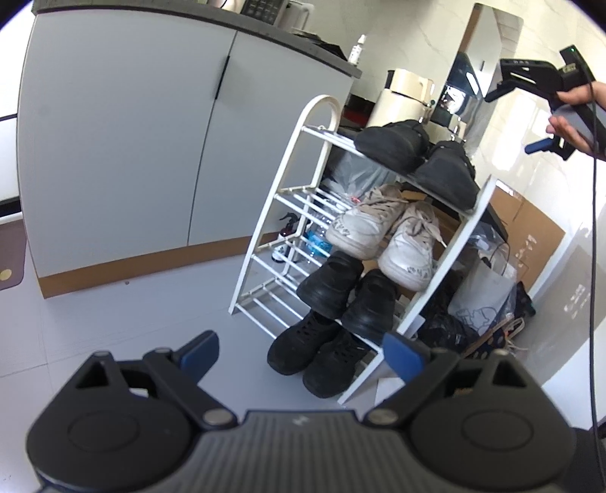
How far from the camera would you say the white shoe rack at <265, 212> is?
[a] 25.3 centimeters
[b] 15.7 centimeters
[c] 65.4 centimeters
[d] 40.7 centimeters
c
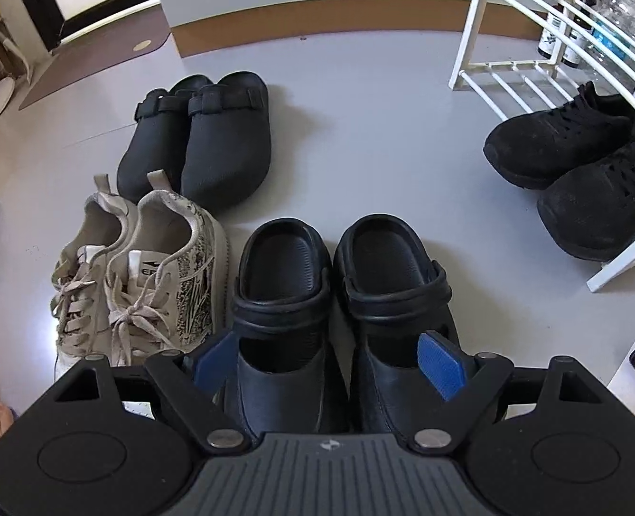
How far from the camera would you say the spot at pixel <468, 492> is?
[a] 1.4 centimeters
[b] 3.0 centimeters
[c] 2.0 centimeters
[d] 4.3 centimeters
d
